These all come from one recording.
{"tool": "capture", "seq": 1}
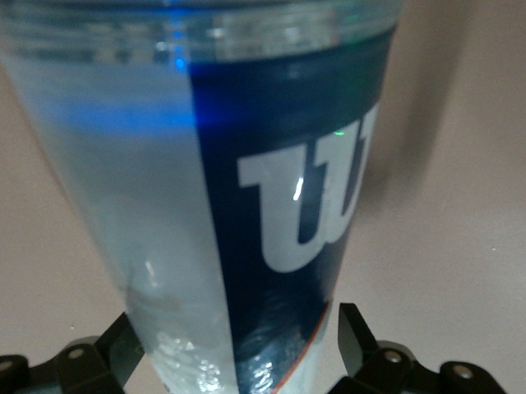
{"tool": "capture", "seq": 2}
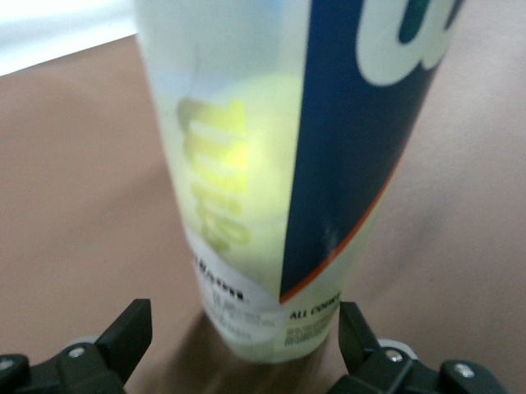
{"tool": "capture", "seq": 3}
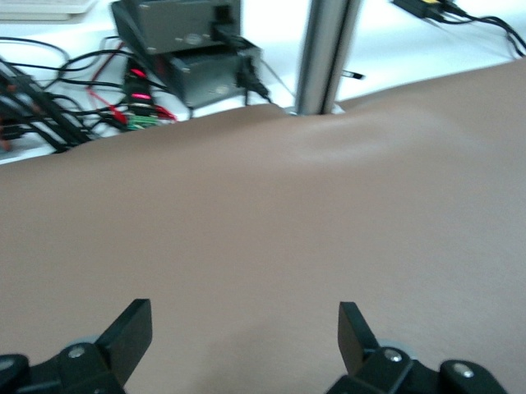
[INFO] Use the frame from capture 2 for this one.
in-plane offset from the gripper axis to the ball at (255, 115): 0.008 m to the right, 0.090 m up
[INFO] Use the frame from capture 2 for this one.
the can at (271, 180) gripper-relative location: 0.012 m to the right, 0.074 m up, 0.073 m back
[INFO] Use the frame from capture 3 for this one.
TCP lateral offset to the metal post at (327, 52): 0.077 m to the right
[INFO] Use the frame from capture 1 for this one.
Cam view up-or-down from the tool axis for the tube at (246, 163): up
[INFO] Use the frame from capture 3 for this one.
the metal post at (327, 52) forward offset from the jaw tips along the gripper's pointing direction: 0.195 m
